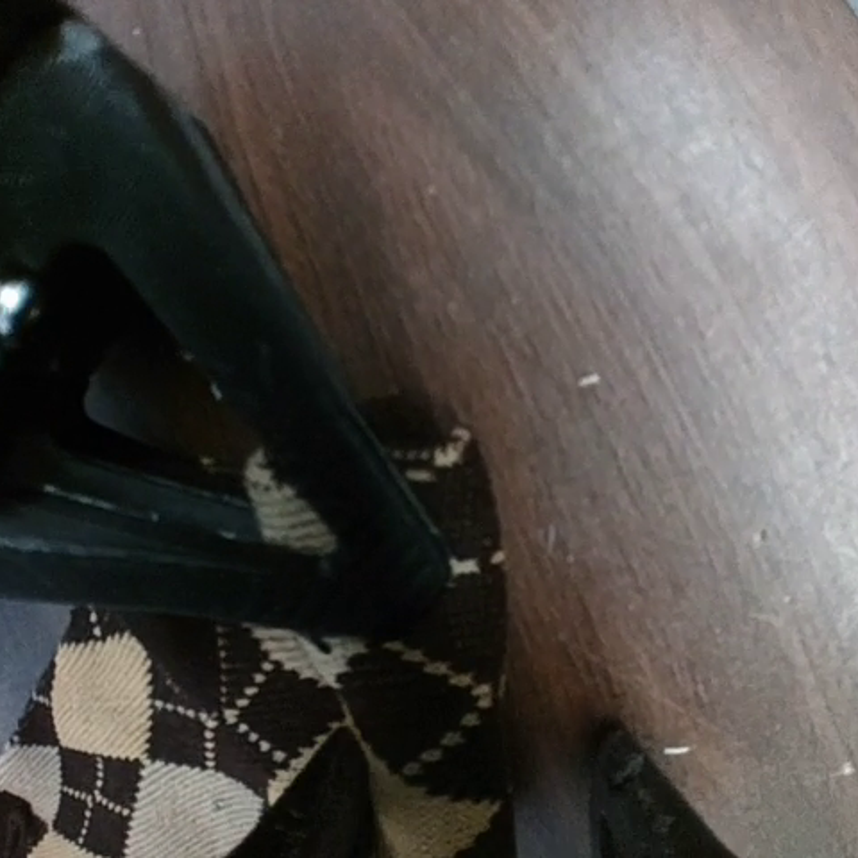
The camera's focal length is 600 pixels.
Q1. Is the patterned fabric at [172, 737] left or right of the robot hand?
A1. Left.

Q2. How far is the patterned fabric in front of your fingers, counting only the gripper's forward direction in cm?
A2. 0.7cm.

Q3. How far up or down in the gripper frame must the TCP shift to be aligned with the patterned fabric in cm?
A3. Down 1.2cm.

